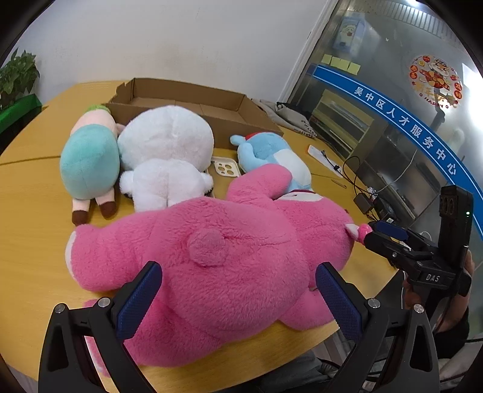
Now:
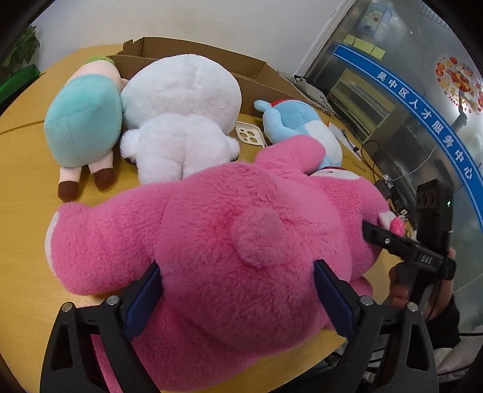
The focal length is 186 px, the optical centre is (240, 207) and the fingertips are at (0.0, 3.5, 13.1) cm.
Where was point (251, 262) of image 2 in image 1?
[197, 261]
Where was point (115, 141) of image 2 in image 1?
[115, 180]
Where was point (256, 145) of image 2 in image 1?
[232, 176]
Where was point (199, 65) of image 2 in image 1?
[175, 118]
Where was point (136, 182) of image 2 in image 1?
[132, 211]
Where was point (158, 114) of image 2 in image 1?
[147, 159]
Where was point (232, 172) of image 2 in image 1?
[195, 205]
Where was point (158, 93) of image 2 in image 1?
[145, 143]
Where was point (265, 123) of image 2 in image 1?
[239, 156]
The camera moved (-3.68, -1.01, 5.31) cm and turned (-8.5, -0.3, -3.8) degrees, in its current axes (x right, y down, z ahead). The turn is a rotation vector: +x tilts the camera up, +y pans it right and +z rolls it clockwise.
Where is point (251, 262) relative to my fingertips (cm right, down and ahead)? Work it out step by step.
Same point in image 1: (197, 261)
Lens distortion: too large to triangulate
Estimated depth ≈ 9.4 cm
Right of the camera = (x - centre x) * depth / focal length = (251 - 240) * 9.4 / 186 = 0.6 cm
Down from the camera = (y - centre y) * depth / focal length = (262 - 207) * 9.4 / 186 = 2.8 cm
Offset = (right, down, depth) - fingertips = (0.6, 2.8, 9.4) - (0.0, 3.5, 13.1) = (0.6, -0.7, -3.7) cm
Between the fingers? maybe
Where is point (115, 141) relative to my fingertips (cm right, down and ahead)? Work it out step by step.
Same point in image 1: (115, 180)
Lens distortion: too large to triangulate
Estimated depth ≈ 16.6 cm
Right of the camera ≈ -14.1 cm
Down from the camera ≈ -7.4 cm
Offset = (right, down, depth) - fingertips = (-14.1, -7.4, 16.6) - (0.0, 3.5, 13.1) = (-14.1, -10.9, 3.5) cm
Between the fingers? no
